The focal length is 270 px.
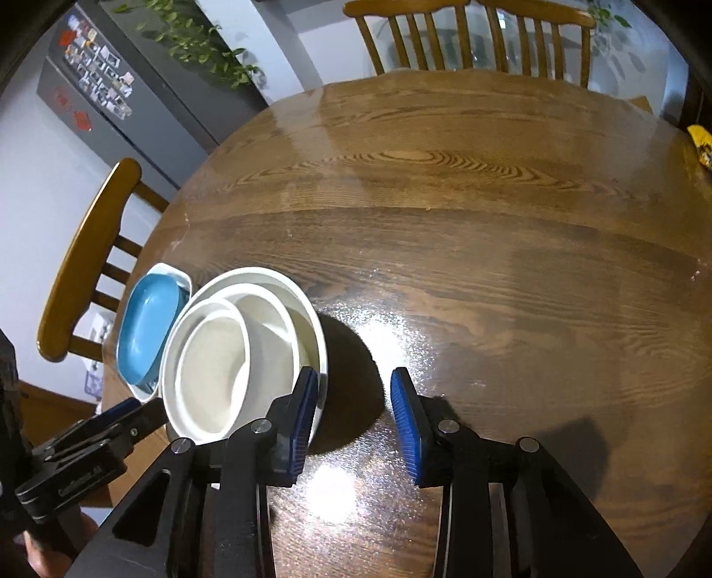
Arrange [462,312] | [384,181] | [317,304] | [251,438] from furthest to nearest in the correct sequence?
1. [384,181]
2. [317,304]
3. [462,312]
4. [251,438]

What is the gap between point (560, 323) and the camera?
0.144 meters

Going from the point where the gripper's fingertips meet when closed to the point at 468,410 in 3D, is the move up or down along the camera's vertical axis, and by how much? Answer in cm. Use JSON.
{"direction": "down", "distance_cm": 2.8}

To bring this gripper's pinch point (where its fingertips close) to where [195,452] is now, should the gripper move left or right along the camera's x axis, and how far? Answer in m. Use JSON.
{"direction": "left", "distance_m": 0.051}

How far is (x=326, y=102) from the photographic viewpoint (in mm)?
355

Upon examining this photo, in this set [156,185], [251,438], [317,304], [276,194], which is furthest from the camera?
[156,185]

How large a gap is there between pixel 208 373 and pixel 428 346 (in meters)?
0.149

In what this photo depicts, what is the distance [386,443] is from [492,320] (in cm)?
10.4

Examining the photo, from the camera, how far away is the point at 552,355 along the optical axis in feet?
0.457

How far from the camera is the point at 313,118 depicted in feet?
1.125

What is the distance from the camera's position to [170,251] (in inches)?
13.08

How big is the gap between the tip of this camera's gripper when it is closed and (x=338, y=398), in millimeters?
56

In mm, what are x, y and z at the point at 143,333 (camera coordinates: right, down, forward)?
(-258, 36, 264)

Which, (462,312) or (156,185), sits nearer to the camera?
(462,312)

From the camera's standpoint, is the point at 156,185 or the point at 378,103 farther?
the point at 156,185

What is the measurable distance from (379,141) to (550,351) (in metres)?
0.266

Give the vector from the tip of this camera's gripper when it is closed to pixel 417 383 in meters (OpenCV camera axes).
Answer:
(0.039, 0.013, 0.035)

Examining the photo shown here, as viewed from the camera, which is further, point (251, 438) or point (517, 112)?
point (517, 112)

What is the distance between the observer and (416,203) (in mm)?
217

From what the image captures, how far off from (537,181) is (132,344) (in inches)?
18.83

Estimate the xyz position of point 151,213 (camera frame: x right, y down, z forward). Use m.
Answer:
(-1.339, -0.600, 1.385)

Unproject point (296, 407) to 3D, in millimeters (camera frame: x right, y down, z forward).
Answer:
(-20, 37, 91)

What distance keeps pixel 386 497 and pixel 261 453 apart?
0.115 metres

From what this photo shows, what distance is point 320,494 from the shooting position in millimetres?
153

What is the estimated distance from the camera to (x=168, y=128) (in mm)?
752

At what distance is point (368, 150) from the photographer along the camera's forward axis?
26.6cm

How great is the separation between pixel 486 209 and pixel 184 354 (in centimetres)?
24.8
